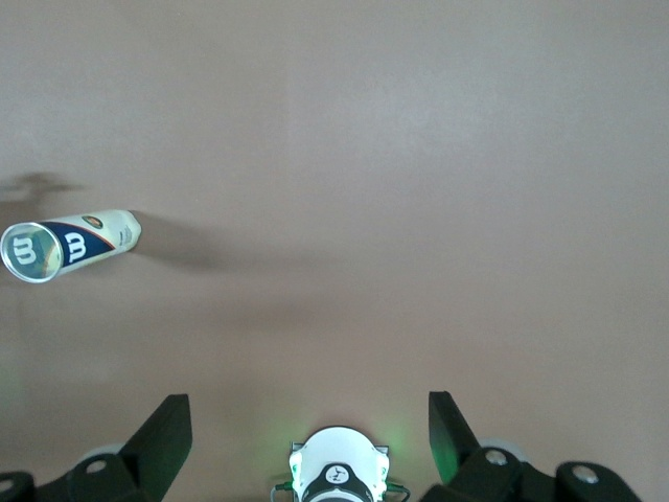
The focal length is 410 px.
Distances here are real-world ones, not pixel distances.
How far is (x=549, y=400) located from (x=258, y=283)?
57.1 centimetres

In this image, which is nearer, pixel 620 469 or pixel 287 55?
pixel 287 55

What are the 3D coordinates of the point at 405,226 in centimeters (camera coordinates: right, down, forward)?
(11.4, -4.4, 68.2)

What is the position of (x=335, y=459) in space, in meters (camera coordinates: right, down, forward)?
(-0.004, 0.356, 0.692)

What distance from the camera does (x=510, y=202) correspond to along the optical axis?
0.67 meters

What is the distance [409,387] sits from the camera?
0.74 m

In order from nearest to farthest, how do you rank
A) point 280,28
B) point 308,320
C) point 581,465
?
point 581,465 → point 280,28 → point 308,320

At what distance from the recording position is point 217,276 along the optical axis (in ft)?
2.33

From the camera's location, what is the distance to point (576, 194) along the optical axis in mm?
660

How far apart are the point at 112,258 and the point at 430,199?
563 mm

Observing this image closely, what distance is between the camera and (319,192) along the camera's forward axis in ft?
2.21

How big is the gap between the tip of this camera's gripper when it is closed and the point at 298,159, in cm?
54.7

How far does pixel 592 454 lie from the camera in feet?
2.48

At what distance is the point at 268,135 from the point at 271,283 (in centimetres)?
25.1

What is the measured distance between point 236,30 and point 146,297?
18.75 inches

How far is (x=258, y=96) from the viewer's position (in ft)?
2.12

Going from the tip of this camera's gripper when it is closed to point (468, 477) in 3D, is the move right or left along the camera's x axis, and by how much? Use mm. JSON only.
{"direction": "right", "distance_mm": 43}

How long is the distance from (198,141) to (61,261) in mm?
281

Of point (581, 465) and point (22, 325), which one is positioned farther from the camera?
point (22, 325)

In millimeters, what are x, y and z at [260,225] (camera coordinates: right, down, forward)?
(-130, -46, 690)

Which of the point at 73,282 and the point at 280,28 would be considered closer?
the point at 280,28

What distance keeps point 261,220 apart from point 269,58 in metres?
0.26

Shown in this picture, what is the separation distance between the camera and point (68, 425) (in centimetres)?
78.5

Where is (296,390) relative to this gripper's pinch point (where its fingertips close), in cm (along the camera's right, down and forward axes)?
(-6.5, 19.7, 58.8)

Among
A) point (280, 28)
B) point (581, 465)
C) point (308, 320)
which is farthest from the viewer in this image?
point (308, 320)

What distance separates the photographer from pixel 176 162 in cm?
67.3

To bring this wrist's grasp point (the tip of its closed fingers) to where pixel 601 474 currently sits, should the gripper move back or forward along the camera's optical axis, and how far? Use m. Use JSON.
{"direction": "back", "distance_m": 0.071}
